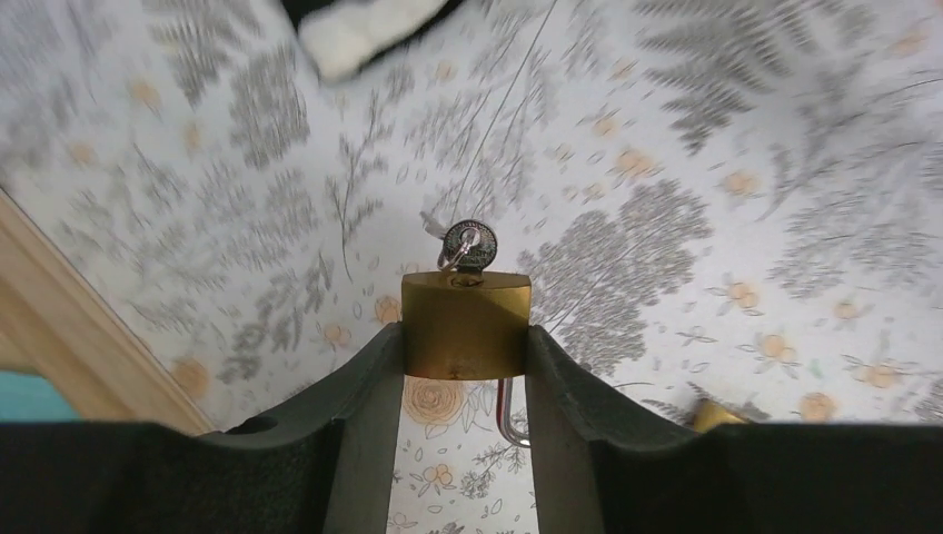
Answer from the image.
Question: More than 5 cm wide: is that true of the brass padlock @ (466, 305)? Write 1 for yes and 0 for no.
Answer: 0

